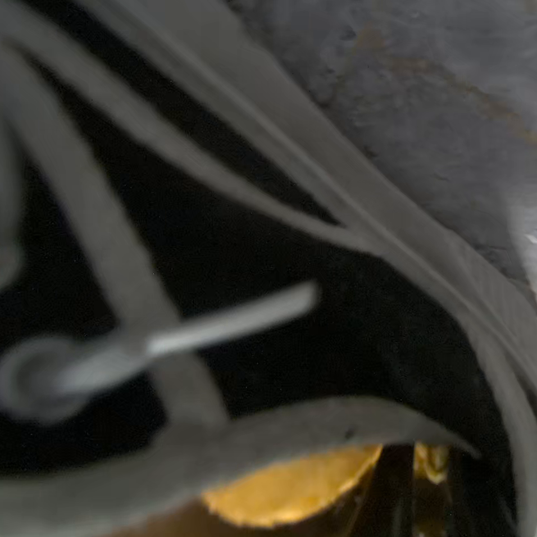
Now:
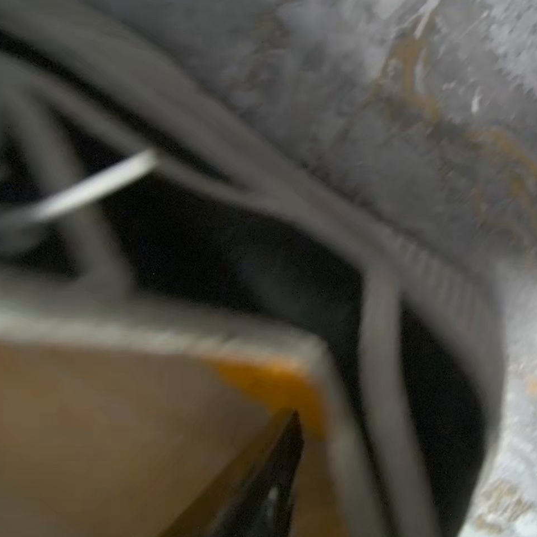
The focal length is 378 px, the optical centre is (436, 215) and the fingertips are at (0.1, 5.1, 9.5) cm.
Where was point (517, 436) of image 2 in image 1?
out of view
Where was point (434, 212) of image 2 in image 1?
[523, 58]
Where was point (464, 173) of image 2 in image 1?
out of view
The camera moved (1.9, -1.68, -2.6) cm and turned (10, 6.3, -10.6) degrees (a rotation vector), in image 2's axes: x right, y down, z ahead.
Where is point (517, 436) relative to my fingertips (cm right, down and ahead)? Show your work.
In image 1: out of view, so can't triangulate
Depth by eye ≈ 15.6 cm
Right of the camera ≈ 3.3 cm
Down from the camera ≈ 8.5 cm
From the fingertips = (right, down, depth) − fingertips = (3.3, 8.5, 15.6) − (0.1, 5.1, 9.5) = (3.2, 3.4, 6.1) cm
If I closed now, would that point be between the fingertips? no
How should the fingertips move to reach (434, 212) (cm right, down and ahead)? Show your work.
In image 1: (523, 58)
Lens distortion: small, but non-square pixels can throw off triangulation
Depth by eye ≈ 14.1 cm
Right of the camera = (x − centre x) × depth ÷ focal length = (434 − 436) × 14.1 ÷ 378 = -0.1 cm
Down from the camera = (y − centre y) × depth ÷ focal length = (212 − 215) × 14.1 ÷ 378 = -0.1 cm
From the fingertips = (right, down, depth) − fingertips = (-0.1, -0.1, 14.1) − (0.1, 5.1, 9.5) = (-0.2, -5.2, 4.6) cm
If I closed now, would that point be between the fingertips? no
